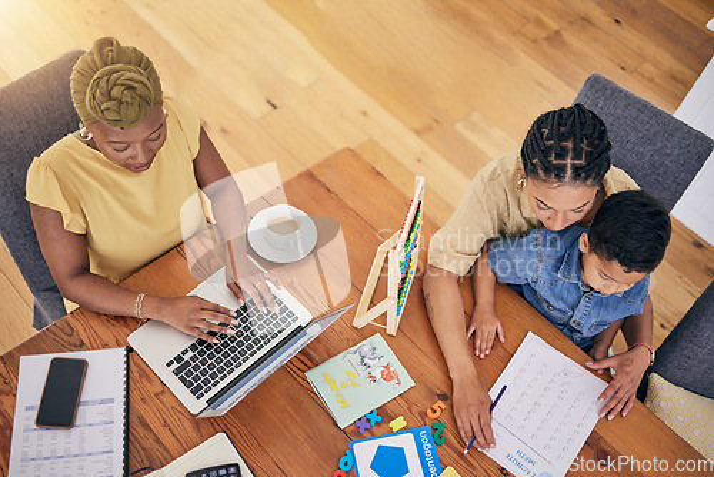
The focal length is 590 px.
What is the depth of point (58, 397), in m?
1.150
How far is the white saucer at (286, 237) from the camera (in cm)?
138.7
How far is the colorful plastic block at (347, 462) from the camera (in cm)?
113.6
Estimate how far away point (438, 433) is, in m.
1.189
